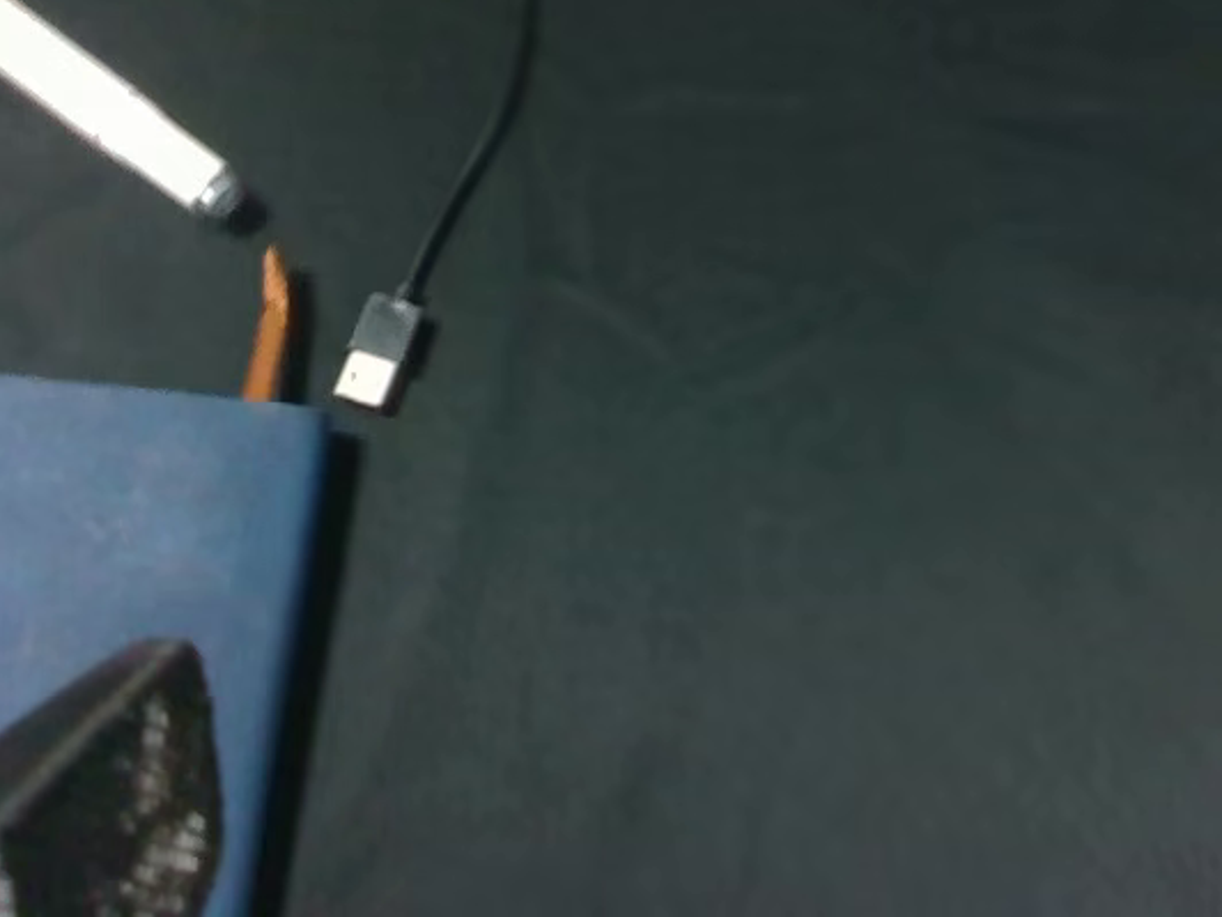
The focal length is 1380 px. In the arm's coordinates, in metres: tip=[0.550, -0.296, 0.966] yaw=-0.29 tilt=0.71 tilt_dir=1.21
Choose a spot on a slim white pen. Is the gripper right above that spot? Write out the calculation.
Slim white pen: pixel (88, 99)
Going straight down, the gripper lands at: (663, 793)
Gap right in the picture ≈ -0.150 m
Gap up in the picture ≈ 0.174 m
Picture right, in the arm's axes = (cos(yaw), sin(yaw)) = (cos(-0.29), sin(-0.29)) = (0.958, -0.286)
Picture up, in the arm's axes = (-sin(yaw), cos(yaw)) = (0.286, 0.958)
Move = gap right * picture right + gap up * picture up = -0.150 * (0.958, -0.286) + 0.174 * (0.286, 0.958) = (-0.094, 0.210) m
Target = tip + move = (0.550, -0.296) + (-0.094, 0.210) = (0.456, -0.086) m
Length of the move = sqrt((-0.094)^2 + 0.210^2) = 0.230 m
Lined up (within 0.02 m)? 0.230 >= 0.02, so no
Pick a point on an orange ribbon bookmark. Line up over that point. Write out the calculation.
Orange ribbon bookmark: pixel (267, 327)
Going straight down, the gripper lands at: (663, 793)
Gap right in the picture ≈ -0.101 m
Gap up in the picture ≈ 0.113 m
Picture right, in the arm's axes = (cos(yaw), sin(yaw)) = (cos(-0.29), sin(-0.29)) = (0.958, -0.286)
Picture up, in the arm's axes = (-sin(yaw), cos(yaw)) = (0.286, 0.958)
Move = gap right * picture right + gap up * picture up = -0.101 * (0.958, -0.286) + 0.113 * (0.286, 0.958) = (-0.064, 0.137) m
Target = tip + move = (0.550, -0.296) + (-0.064, 0.137) = (0.486, -0.159) m
Length of the move = sqrt((-0.064)^2 + 0.137^2) = 0.151 m
Lined up to begin with (within 0.02 m)? 0.151 >= 0.02, so no
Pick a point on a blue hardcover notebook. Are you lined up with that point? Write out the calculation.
Blue hardcover notebook: pixel (134, 529)
Going straight down, the gripper lands at: (663, 793)
Gap right in the picture ≈ -0.119 m
Gap up in the picture ≈ 0.056 m
Picture right, in the arm's axes = (cos(yaw), sin(yaw)) = (cos(-0.29), sin(-0.29)) = (0.958, -0.286)
Picture up, in the arm's axes = (-sin(yaw), cos(yaw)) = (0.286, 0.958)
Move = gap right * picture right + gap up * picture up = -0.119 * (0.958, -0.286) + 0.056 * (0.286, 0.958) = (-0.098, 0.088) m
Target = tip + move = (0.550, -0.296) + (-0.098, 0.088) = (0.452, -0.208) m
Length of the move = sqrt((-0.098)^2 + 0.088^2) = 0.132 m
Lined up (within 0.02 m)? 0.132 >= 0.02, so no
